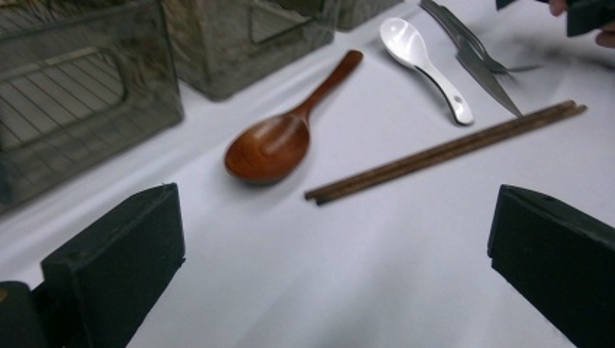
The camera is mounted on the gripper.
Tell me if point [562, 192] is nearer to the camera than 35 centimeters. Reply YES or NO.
YES
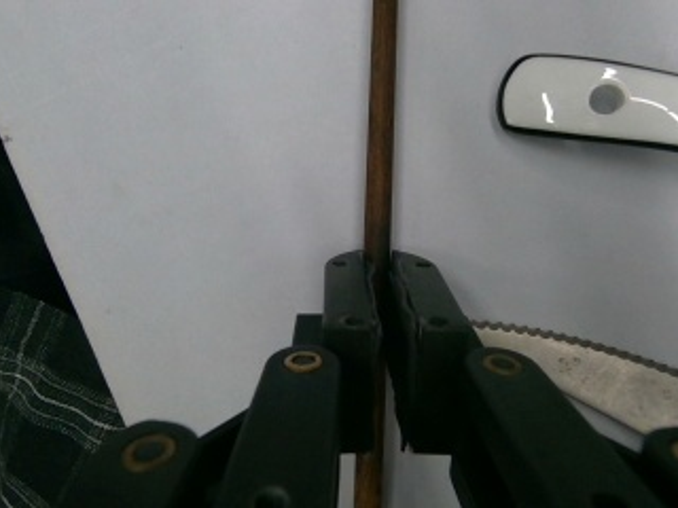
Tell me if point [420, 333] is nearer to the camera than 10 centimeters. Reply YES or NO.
YES
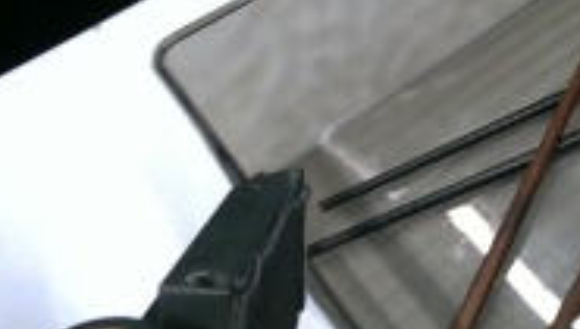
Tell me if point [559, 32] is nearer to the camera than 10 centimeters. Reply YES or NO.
NO
